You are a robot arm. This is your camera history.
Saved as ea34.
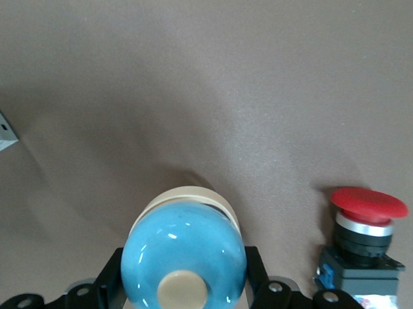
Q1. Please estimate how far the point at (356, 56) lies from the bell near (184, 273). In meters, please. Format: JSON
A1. {"value_m": 0.154}

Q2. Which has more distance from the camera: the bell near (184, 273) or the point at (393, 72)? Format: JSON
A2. {"value": "point at (393, 72)"}

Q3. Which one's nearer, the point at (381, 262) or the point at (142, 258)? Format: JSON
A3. {"value": "point at (142, 258)"}

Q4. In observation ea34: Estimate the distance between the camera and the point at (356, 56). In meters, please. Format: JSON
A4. {"value_m": 0.170}

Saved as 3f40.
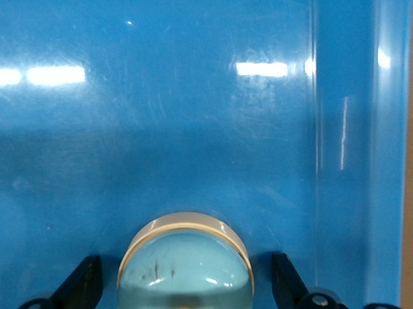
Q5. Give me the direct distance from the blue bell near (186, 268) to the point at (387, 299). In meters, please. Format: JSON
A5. {"value_m": 0.084}

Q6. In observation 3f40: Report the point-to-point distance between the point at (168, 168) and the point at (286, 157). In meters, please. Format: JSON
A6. {"value_m": 0.057}

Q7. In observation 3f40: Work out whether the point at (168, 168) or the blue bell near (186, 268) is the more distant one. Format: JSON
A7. {"value": "point at (168, 168)"}

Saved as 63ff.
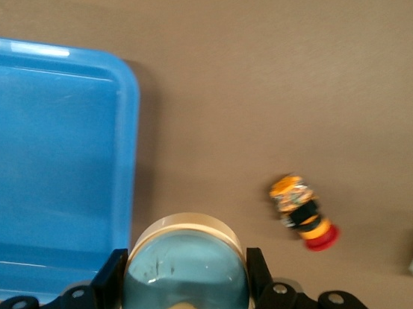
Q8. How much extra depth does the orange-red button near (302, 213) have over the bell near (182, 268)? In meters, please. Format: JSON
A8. {"value_m": 0.164}

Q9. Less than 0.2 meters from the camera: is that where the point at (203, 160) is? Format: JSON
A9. {"value": false}

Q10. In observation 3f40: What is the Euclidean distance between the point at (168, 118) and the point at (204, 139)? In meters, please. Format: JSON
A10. {"value_m": 0.019}

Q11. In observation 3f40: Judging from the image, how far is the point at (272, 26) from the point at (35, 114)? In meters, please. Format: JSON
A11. {"value_m": 0.116}

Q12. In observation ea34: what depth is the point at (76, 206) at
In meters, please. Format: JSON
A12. {"value_m": 0.171}

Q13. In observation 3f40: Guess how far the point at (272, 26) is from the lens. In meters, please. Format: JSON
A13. {"value_m": 0.130}

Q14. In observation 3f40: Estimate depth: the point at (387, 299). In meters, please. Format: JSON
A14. {"value_m": 0.118}

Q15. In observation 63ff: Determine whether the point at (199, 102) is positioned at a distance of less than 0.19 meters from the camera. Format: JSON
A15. {"value": false}

